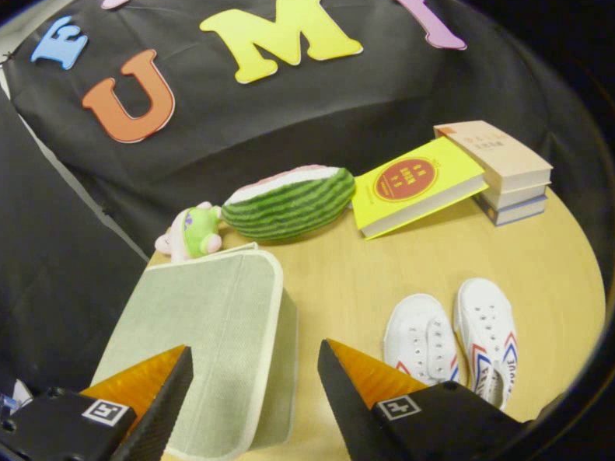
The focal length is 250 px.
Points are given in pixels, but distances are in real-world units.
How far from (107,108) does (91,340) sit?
1050mm

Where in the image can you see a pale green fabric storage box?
[207, 329]

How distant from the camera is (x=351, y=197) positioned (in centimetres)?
52.2

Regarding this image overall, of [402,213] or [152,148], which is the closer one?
[402,213]

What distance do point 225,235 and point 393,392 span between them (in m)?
0.601

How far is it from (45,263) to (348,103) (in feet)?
3.938

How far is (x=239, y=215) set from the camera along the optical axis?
1.672 ft

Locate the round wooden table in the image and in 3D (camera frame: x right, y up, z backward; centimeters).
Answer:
(370, 274), at (10.9, -8.3, -41.0)

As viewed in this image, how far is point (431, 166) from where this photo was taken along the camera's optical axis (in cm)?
44.8

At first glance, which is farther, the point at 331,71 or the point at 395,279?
the point at 331,71

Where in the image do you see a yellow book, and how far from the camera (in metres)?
(417, 185), 0.440 metres

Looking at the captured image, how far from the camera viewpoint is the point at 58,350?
0.479m

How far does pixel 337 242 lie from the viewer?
0.496 meters

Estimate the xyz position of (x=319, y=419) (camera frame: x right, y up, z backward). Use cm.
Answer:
(3.5, -27.2, -23.1)

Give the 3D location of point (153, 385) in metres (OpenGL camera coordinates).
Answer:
(-0.065, -0.082, -0.076)

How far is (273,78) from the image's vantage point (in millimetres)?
536

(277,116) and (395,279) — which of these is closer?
(395,279)

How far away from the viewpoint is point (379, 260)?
430 millimetres

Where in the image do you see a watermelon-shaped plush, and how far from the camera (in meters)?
(290,200), 0.465 meters

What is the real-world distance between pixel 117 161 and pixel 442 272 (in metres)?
0.999

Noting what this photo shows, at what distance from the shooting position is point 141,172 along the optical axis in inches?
27.73
